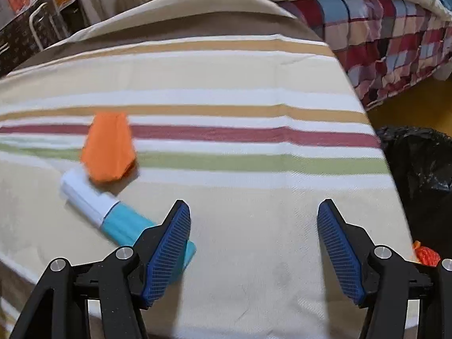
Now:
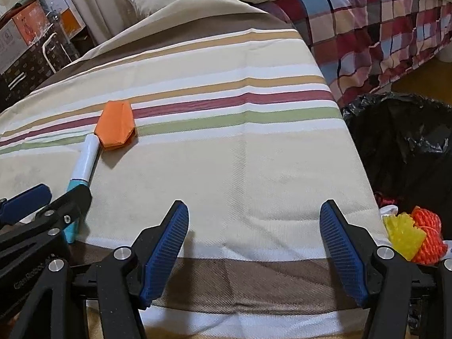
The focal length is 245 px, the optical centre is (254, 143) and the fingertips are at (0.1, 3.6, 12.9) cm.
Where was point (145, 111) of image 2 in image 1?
[147, 129]
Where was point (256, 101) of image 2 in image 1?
[294, 140]
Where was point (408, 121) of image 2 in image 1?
[423, 157]
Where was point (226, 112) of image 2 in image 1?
[257, 151]
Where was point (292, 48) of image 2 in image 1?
[329, 70]
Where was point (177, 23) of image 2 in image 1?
[188, 13]
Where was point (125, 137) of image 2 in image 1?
[123, 170]
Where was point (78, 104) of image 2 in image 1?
[61, 100]
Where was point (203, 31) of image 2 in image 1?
[219, 28]
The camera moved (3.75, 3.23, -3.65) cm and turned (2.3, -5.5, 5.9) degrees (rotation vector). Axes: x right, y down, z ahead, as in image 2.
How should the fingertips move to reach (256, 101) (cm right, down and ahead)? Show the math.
In image 1: (294, 140)
Lens distortion: small
With the camera's turn undone = (294, 140) rotated by (-2.3, 5.5, -5.9) degrees = (319, 144)
Disparity in x = 319 - 256 = 63 px
Pixels from centre = 319 - 254 = 65 px
Depth = (focal length * move right - pixels from centre * move ahead) / disparity = (245 * 3.75 - 65 * (-3.65)) / 63 = (918.75 - (-237.25)) / 63 = 1156 / 63 = 18.3 cm
Right of the camera = (x - centre x) * depth / focal length = (256 - 254) * 18.3 / 245 = 0.1 cm
Down from the camera = (y - centre y) * depth / focal length = (101 - 143) * 18.3 / 245 = -3.1 cm
Offset = (right, down, depth) - fingertips = (0.1, -3.1, 18.3) - (0.1, 3.6, 12.9) = (0.0, -6.7, 5.4) cm
Would closing now pinch that exact spot? no
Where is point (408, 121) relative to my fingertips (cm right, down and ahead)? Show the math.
In image 1: (423, 157)
Lens distortion: too large to triangulate
Depth by eye ≈ 26.9 cm
Right of the camera ≈ 19.8 cm
Down from the camera ≈ -2.8 cm
Offset = (right, down, depth) - fingertips = (19.8, -2.8, 26.9) - (0.1, 3.6, 12.9) = (19.7, -6.4, 14.0) cm
Would closing now pinch that exact spot? no
